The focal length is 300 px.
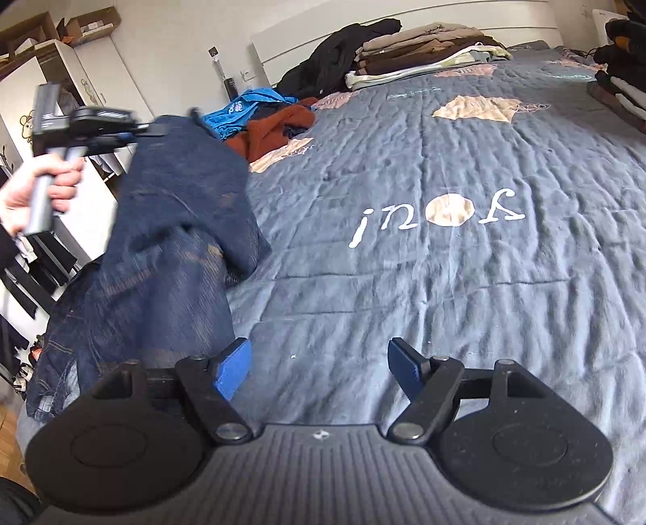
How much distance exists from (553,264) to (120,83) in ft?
8.63

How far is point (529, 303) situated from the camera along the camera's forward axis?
19.2 cm

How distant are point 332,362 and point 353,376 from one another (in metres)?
0.02

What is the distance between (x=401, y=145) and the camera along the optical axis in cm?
47.6

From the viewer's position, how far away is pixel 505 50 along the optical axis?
0.80 m

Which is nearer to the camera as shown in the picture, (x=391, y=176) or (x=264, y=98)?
(x=391, y=176)

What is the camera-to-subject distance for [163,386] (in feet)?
0.25

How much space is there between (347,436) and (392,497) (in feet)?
0.06

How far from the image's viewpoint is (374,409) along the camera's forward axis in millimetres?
187

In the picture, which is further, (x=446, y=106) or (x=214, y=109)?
(x=214, y=109)

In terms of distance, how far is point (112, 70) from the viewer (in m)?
1.48

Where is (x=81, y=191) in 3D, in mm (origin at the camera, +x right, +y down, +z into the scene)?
(-1458, -509, 1368)

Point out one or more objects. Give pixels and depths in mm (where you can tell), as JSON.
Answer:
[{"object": "jeans", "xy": [177, 225]}, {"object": "blue-grey bed cover", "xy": [444, 282], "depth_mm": 242}]

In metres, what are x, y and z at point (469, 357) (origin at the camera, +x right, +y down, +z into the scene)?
(0.104, 0.058, 0.187)

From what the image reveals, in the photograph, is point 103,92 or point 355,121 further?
point 103,92

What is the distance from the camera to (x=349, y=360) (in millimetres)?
225

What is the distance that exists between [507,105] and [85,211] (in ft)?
6.76

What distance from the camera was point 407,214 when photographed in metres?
0.33
